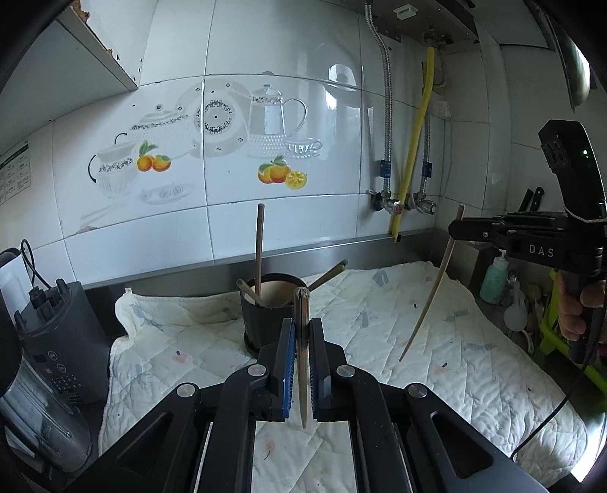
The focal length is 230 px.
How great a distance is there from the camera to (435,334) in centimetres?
39.8

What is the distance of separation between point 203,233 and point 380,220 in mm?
424

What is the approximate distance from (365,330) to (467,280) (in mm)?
400

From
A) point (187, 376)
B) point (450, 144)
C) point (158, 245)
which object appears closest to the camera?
point (187, 376)

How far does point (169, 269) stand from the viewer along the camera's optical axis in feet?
1.31

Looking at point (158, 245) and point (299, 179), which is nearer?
point (158, 245)

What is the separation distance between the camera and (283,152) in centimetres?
40.8

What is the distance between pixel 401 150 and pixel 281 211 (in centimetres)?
35.1

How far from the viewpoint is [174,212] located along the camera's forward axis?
1.216 ft

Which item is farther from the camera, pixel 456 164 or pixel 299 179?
pixel 456 164

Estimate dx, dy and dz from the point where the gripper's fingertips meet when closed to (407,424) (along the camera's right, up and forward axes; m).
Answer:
(0.033, -0.017, -0.074)

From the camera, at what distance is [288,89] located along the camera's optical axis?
0.35 meters

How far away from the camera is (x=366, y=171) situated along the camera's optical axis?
1.630 feet

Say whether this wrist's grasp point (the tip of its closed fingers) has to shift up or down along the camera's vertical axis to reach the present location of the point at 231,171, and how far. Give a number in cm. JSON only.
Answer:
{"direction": "up", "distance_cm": 20.1}

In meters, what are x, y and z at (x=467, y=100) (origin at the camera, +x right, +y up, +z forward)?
(0.470, 0.470, 0.419)

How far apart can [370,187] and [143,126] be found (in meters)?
0.50

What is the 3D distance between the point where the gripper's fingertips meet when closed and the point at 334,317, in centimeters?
34.4

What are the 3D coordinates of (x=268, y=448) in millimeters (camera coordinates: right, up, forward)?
(-43, -226, 217)

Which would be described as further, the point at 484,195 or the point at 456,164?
the point at 456,164

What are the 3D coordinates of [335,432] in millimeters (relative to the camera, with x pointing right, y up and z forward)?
(40, -217, 240)

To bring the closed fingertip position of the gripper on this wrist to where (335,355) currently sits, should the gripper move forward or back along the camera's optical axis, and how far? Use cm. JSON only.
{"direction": "back", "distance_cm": 4.0}

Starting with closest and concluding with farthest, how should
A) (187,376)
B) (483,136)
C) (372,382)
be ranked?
(372,382), (187,376), (483,136)

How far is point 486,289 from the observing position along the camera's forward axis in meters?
0.49

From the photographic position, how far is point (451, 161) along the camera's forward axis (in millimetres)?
554

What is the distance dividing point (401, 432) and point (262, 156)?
438mm

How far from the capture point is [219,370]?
328 mm

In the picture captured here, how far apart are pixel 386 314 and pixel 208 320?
0.36 metres
